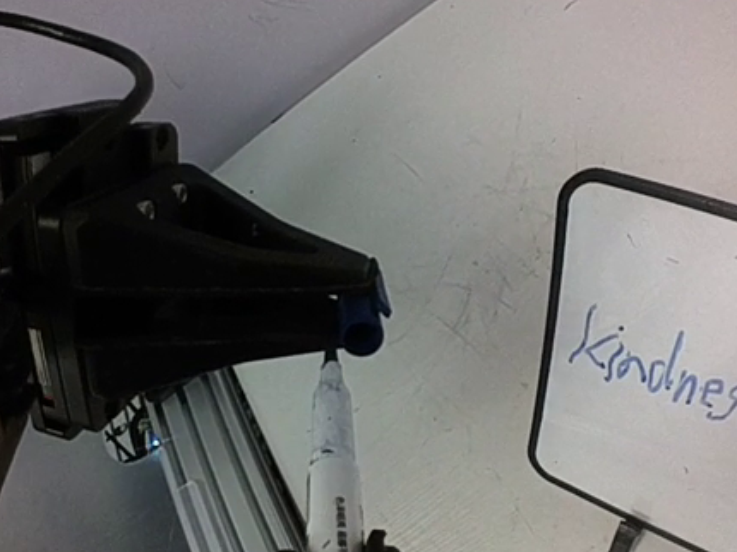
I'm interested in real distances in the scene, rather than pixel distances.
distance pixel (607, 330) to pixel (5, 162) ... 25.8cm.
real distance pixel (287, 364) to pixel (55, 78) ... 39.3cm.
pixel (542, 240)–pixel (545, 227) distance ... 1.3cm.
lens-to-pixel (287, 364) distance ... 51.9cm.
